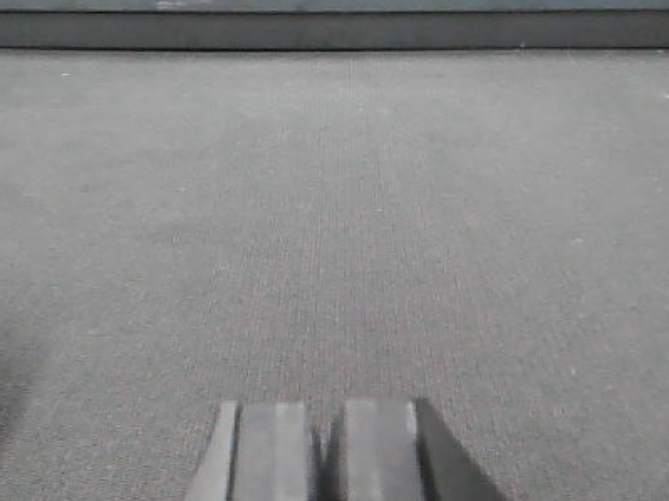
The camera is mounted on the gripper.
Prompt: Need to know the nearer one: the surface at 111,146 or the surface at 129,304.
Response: The surface at 129,304.

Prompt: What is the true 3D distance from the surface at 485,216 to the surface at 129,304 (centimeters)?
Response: 23 centimetres.

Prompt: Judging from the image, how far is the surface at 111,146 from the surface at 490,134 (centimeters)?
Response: 30 centimetres.

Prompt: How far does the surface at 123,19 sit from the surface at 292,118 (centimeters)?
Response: 30 centimetres.

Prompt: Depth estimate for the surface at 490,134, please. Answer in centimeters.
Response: 67 centimetres.

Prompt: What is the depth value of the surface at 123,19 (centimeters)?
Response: 90 centimetres.

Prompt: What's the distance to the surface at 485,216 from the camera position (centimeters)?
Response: 53 centimetres.

